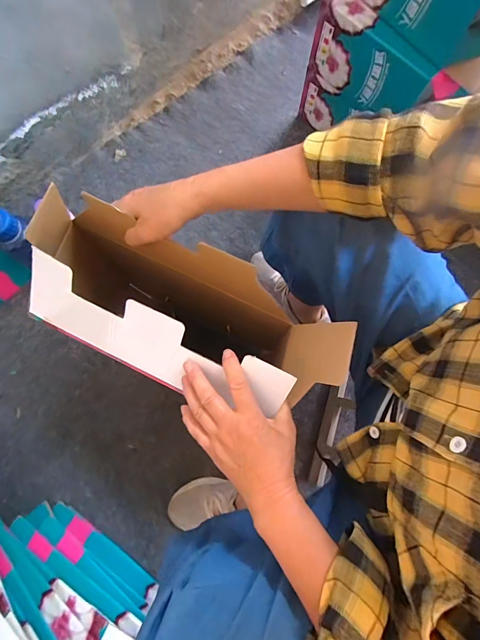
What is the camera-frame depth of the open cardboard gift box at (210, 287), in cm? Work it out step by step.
Edges: (27, 238), (346, 379)
True size across the line of sight ≈ 40.3 cm
Size in pixels = √((346 - 27)² + (379 - 238)²) = 349 px
Focal length ≈ 340 px
Depth = focal length · true size / size in pixels = 340 · 40.3 / 349 = 39.3 cm
